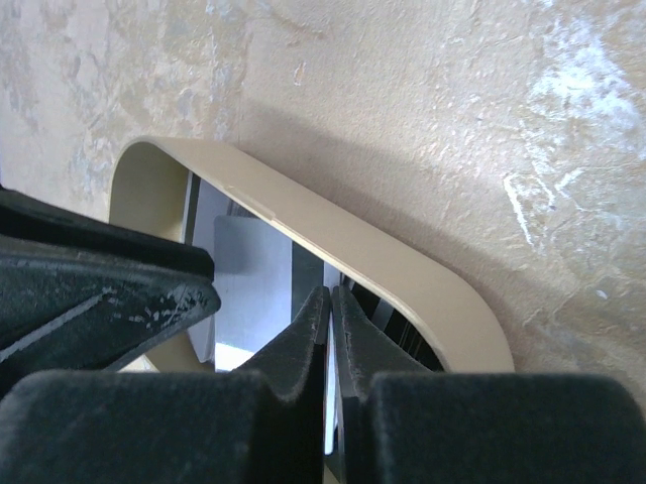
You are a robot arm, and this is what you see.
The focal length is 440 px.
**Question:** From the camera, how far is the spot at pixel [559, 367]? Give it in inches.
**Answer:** 4.9 inches

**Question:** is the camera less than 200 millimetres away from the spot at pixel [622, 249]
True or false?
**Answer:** true

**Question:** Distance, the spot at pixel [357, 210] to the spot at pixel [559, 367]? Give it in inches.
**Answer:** 3.4 inches

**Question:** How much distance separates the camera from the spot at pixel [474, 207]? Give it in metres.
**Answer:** 0.137 metres

